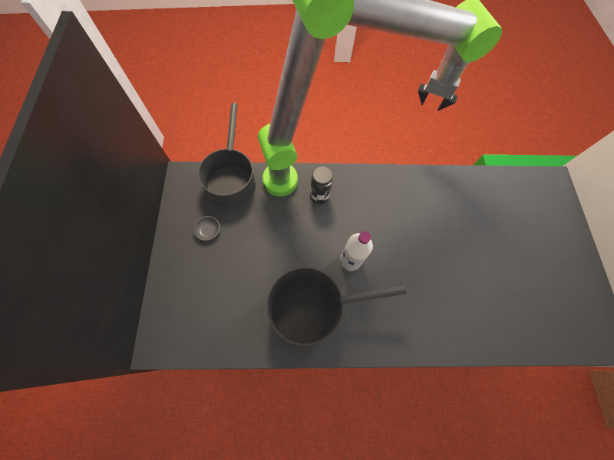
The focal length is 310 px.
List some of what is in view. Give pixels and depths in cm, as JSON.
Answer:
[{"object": "pot", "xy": [228, 172], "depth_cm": 107.3}, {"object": "bowl", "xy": [206, 228], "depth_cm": 99.6}, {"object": "bottle", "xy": [356, 251], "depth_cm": 81.3}]

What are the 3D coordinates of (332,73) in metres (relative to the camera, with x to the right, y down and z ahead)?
(0.207, -1.266, 2.496)

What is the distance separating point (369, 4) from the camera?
1.824ft

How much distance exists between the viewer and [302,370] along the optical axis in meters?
1.689

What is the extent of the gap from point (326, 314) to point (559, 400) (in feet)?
5.465

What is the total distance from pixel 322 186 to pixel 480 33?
20.31 inches

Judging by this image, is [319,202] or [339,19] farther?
[319,202]

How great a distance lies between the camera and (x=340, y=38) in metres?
2.349

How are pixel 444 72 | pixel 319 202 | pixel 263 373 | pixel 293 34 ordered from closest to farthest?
pixel 293 34, pixel 444 72, pixel 319 202, pixel 263 373

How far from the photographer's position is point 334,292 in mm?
884

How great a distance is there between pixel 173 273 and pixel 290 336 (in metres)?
0.404

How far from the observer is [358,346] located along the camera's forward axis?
884mm

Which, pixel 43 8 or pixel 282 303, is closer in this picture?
pixel 282 303

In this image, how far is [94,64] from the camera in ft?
2.259

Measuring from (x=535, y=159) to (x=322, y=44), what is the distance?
1.578 meters

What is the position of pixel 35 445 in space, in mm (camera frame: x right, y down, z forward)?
(-1337, 1064, 1525)

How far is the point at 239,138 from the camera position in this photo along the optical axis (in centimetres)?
223.4

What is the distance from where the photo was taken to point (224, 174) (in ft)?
3.513
